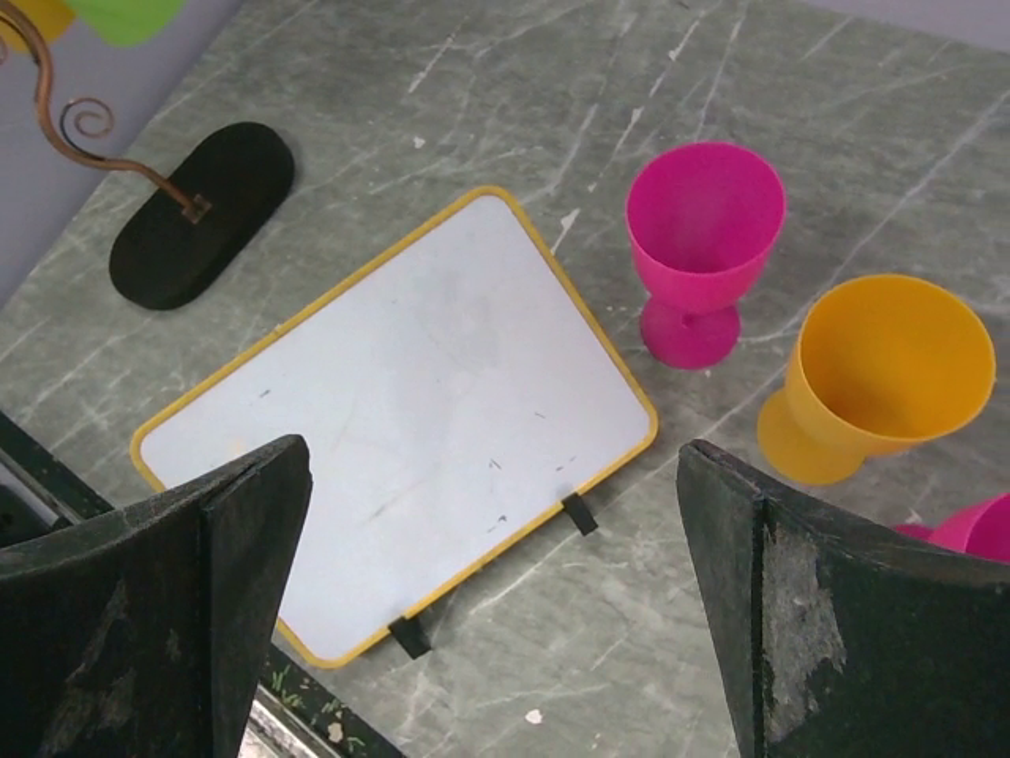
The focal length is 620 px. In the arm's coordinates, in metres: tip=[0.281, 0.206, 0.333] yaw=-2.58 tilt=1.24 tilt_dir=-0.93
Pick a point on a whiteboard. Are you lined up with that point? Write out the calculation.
Whiteboard: pixel (458, 395)
Where the gripper would land if lowered straight down: (612, 546)
Gap right in the picture: about -0.091 m
Gap up in the picture: about 0.092 m
Picture right, in the arm's axes = (cos(yaw), sin(yaw)) = (cos(-2.58), sin(-2.58)) = (-0.846, -0.533)
Picture up, in the arm's axes = (-sin(yaw), cos(yaw)) = (0.533, -0.846)
Move = gap right * picture right + gap up * picture up = -0.091 * (-0.846, -0.533) + 0.092 * (0.533, -0.846) = (0.126, -0.029) m
New position = tip + move = (0.281, 0.206) + (0.126, -0.029) = (0.407, 0.177) m
Distance to move = sqrt(0.126^2 + (-0.029)^2) = 0.129 m
Lined up (within 0.02 m)? 0.129 >= 0.02, so no
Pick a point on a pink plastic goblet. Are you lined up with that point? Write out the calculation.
Pink plastic goblet: pixel (706, 204)
Where the gripper would land if lowered straight down: (612, 546)
Gap right in the picture: about 0.075 m
Gap up in the picture: about 0.189 m
Picture right, in the arm's axes = (cos(yaw), sin(yaw)) = (cos(-2.58), sin(-2.58)) = (-0.846, -0.533)
Picture up, in the arm's axes = (-sin(yaw), cos(yaw)) = (0.533, -0.846)
Move = gap right * picture right + gap up * picture up = 0.075 * (-0.846, -0.533) + 0.189 * (0.533, -0.846) = (0.037, -0.200) m
New position = tip + move = (0.281, 0.206) + (0.037, -0.200) = (0.318, 0.006) m
Distance to move = sqrt(0.037^2 + (-0.200)^2) = 0.203 m
Lined up (within 0.02 m)? 0.203 >= 0.02, so no
